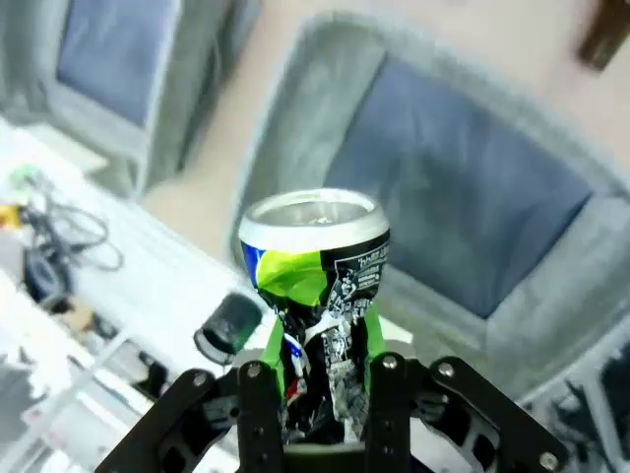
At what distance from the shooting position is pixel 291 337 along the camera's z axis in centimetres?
12.1

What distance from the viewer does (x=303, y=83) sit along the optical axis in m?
0.22

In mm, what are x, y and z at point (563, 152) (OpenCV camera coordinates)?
(187, -70, 223)

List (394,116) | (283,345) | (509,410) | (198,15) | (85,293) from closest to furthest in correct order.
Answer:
(509,410) < (283,345) < (198,15) < (394,116) < (85,293)

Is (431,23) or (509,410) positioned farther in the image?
(431,23)

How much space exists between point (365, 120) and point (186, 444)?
0.805 feet

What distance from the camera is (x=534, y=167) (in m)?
0.24

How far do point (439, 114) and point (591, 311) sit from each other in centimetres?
20.7

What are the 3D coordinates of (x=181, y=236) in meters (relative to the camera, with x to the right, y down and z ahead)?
(-0.156, -0.009, 0.383)

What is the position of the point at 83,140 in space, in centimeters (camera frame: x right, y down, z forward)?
(-24.8, -10.8, 30.6)

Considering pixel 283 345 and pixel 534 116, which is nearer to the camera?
pixel 283 345

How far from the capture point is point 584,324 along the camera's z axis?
0.24 m

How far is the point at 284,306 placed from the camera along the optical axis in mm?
119

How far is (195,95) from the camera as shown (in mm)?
252

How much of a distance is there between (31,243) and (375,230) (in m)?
0.90

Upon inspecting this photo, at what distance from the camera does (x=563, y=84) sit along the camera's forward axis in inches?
8.06

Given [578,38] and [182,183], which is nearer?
[578,38]

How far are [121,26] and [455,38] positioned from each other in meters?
0.30

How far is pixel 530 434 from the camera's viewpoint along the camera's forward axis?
7.2cm

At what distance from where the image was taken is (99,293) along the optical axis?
69.1 centimetres

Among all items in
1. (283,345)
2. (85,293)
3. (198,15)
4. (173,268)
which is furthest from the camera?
(85,293)

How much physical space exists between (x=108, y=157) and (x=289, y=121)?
20.3 centimetres

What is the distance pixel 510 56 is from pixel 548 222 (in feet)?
0.45
